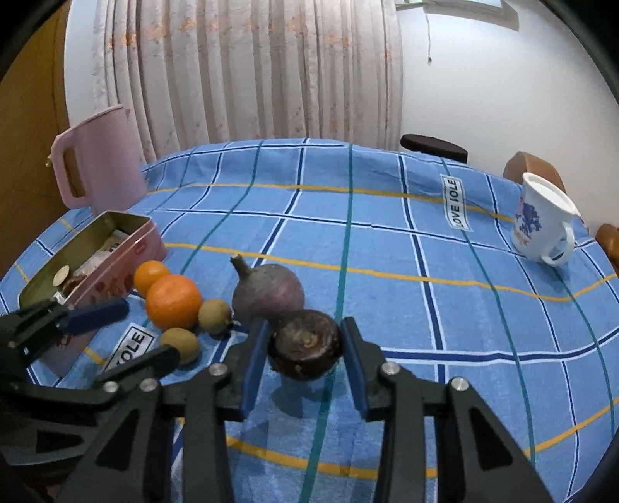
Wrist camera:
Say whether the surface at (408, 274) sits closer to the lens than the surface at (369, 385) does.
no

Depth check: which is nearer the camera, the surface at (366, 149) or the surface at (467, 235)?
the surface at (467, 235)

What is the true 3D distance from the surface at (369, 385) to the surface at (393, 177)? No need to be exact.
30 centimeters

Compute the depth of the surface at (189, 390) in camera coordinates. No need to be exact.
6 centimeters

